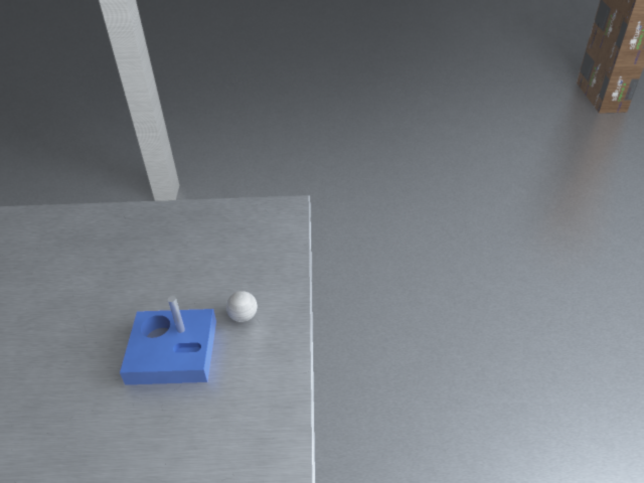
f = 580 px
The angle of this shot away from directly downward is 48°.
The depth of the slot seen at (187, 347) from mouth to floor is 0.009 meters.
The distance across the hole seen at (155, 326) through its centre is 0.036 meters.
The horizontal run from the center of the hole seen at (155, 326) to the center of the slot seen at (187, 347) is 0.057 meters.
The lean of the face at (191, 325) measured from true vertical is 90°.
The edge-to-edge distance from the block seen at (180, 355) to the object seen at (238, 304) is 0.016 meters.
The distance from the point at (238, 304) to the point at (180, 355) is 0.095 meters.
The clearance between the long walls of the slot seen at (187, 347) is 0.014 meters.
